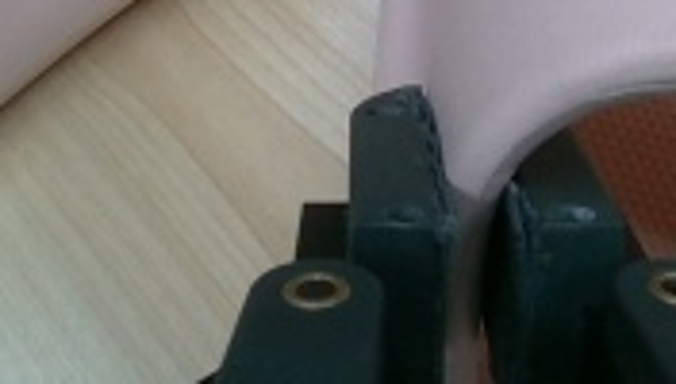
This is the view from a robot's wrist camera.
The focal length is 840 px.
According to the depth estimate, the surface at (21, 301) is 18 centimetres from the camera.
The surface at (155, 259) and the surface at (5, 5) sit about 6 centimetres from each other.
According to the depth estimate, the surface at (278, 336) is 7 centimetres from the camera.
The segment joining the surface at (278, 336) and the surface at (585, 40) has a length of 4 centimetres.
